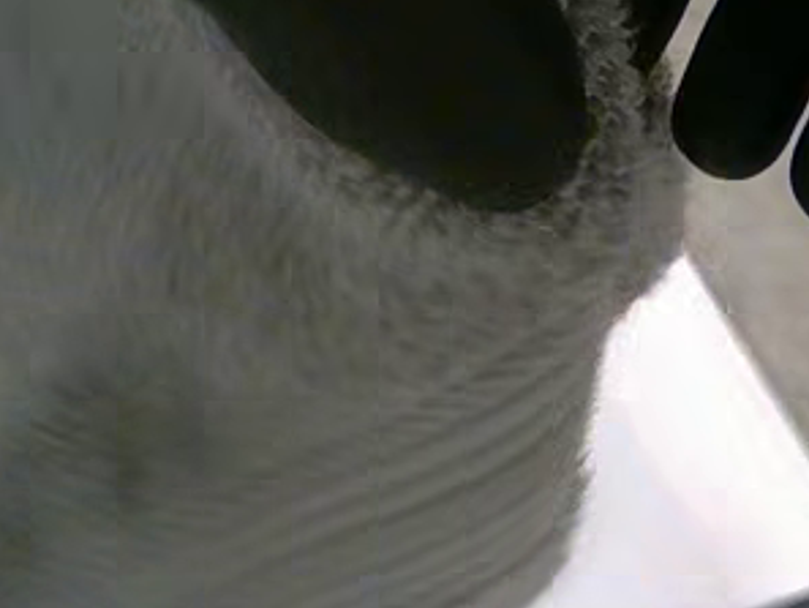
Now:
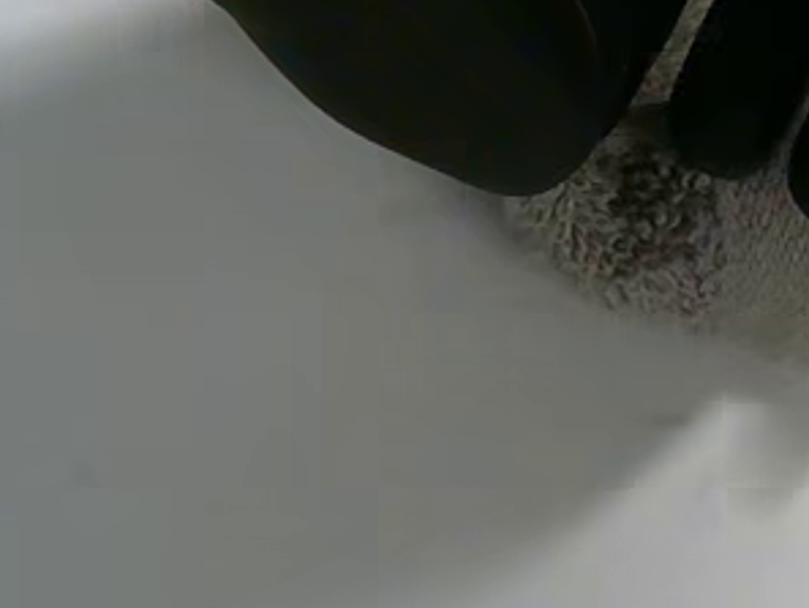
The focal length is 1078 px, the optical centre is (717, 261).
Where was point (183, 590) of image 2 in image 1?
out of view
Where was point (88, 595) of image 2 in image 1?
out of view
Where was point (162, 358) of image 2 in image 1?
out of view
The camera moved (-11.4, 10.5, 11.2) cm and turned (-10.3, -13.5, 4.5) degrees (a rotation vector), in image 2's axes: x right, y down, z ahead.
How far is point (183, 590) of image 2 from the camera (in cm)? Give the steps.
Match in image 1: out of view, so can't triangulate
Estimated depth ≈ 10.3 cm
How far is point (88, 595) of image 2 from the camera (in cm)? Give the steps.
Match in image 1: out of view, so can't triangulate
Estimated depth ≈ 9.8 cm
